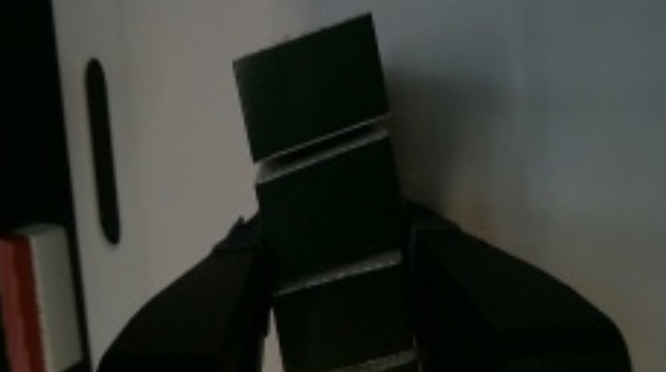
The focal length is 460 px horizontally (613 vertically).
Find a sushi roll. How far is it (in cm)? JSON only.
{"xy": [315, 106], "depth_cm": 11.3}
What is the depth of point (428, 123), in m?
0.161
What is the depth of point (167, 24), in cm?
22.5
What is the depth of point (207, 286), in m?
0.095
